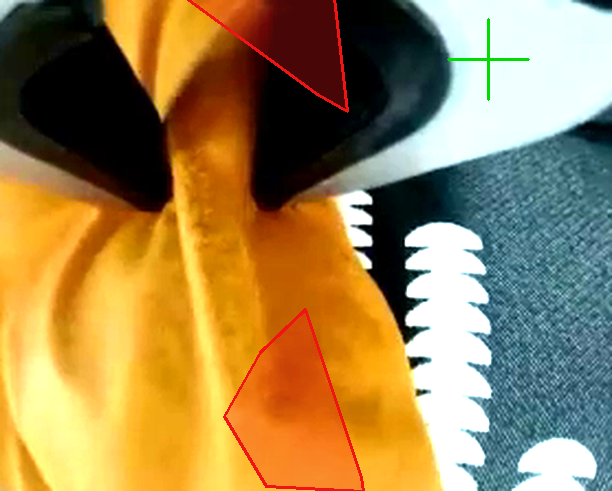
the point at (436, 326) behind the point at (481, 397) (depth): 0.025 metres
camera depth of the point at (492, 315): 0.177 metres
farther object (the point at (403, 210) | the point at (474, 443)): the point at (403, 210)
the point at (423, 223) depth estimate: 0.218 metres
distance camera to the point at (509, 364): 0.161 metres
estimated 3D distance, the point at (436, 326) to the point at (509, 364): 0.043 metres
